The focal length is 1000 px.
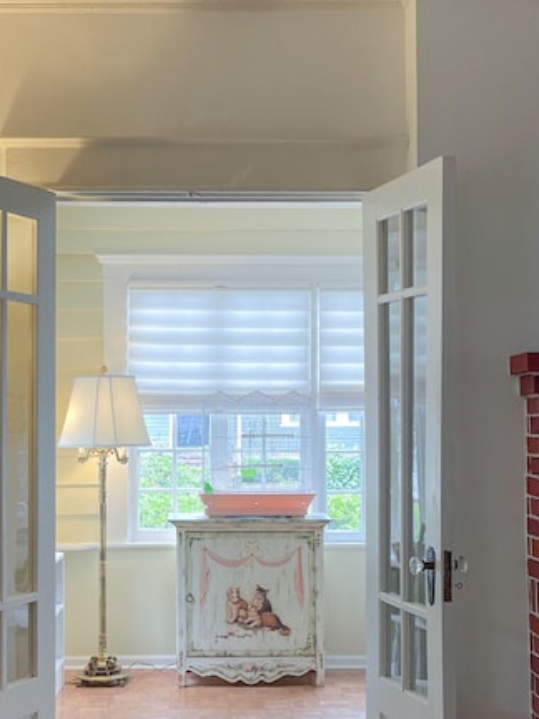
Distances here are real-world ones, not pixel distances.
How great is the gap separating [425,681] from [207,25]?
245 cm

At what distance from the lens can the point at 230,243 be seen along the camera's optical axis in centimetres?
666

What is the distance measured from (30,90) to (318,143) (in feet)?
3.50

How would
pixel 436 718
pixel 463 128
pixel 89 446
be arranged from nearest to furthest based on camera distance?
pixel 436 718
pixel 463 128
pixel 89 446

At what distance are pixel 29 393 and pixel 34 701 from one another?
1076 millimetres

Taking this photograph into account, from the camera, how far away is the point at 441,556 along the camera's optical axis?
3.10 metres

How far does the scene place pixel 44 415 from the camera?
11.4ft

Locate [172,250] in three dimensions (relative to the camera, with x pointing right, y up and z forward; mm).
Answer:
(-640, 700, 6619)

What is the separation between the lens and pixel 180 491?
6.54 meters

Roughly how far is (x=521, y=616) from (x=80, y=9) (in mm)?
2686

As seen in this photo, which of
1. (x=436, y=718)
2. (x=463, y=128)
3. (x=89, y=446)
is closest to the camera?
(x=436, y=718)

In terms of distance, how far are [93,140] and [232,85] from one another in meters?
0.54

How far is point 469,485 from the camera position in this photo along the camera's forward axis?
3.49 meters

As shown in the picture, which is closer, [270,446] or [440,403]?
[440,403]

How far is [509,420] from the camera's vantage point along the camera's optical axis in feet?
11.6

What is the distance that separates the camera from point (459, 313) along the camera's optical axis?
3555mm

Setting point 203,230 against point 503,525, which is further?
point 203,230

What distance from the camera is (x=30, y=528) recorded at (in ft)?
11.1

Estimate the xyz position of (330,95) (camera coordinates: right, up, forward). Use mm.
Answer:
(213, 947, 3818)

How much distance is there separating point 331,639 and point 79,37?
402 centimetres

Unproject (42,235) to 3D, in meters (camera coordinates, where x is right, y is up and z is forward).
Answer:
(-0.80, 0.43, 3.54)

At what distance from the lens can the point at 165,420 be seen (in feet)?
21.6
